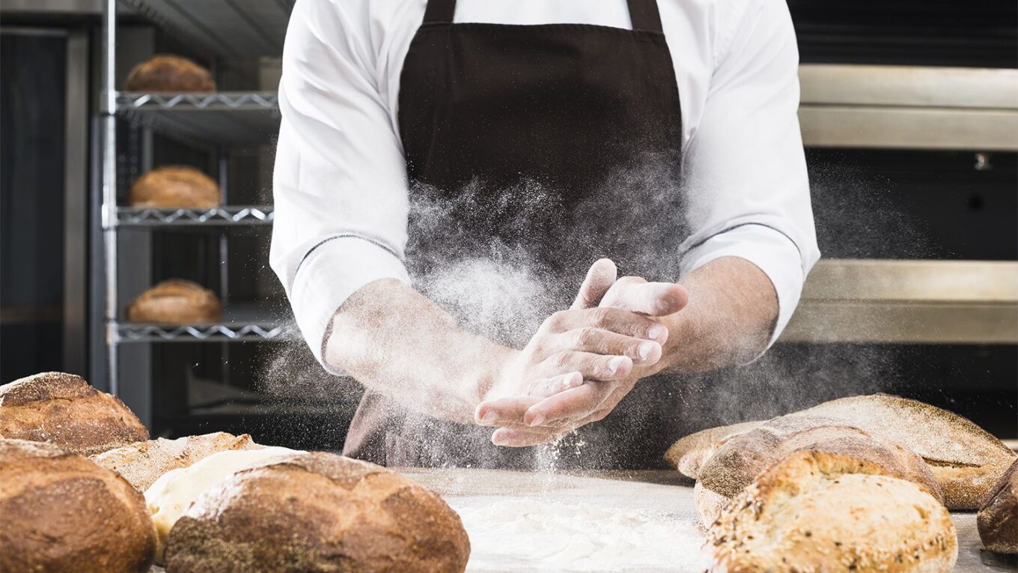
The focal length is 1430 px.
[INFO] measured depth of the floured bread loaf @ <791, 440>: 4 ft
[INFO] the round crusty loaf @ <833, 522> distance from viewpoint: 3 ft
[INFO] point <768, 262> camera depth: 6 ft
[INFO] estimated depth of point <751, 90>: 6 ft
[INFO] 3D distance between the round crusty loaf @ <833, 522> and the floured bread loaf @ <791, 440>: 1 ft
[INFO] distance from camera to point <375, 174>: 6 ft
